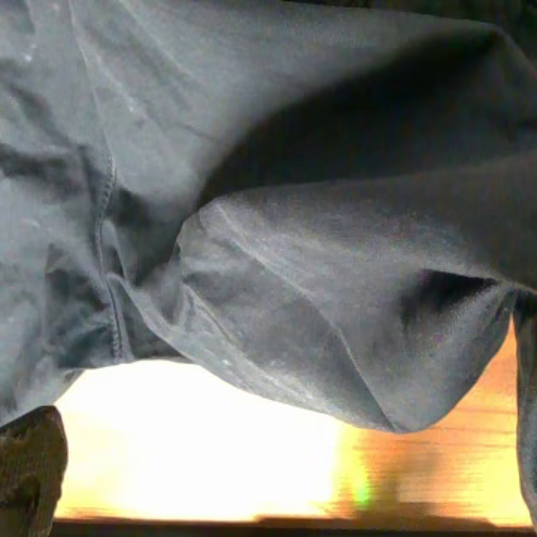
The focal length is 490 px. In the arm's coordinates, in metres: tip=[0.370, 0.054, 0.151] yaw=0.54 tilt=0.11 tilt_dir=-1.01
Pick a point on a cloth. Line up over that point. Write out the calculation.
Cloth: at (136, 240)
Going straight down, the gripper lands at: (301, 168)
Error right in the image ≈ -0.079 m
Error up in the image ≈ -0.030 m
Image right, in the arm's axes = (cos(yaw), sin(yaw)) = (cos(0.54), sin(0.54)) = (0.858, 0.514)
Image up, in the arm's axes = (-sin(yaw), cos(yaw)) = (-0.514, 0.858)
Move = error right × image right + error up × image up = -0.079 × (0.858, 0.514) + (-0.030) × (-0.514, 0.858) = (-0.052, -0.066) m
Goal = tip + move = (0.370, 0.054) + (-0.052, -0.066) = (0.318, -0.012) m
Length of the move = √((-0.052)² + (-0.066)²) = 0.084 m
Lined up before moving (within 0.02 m)? 0.084 ≥ 0.02, so no
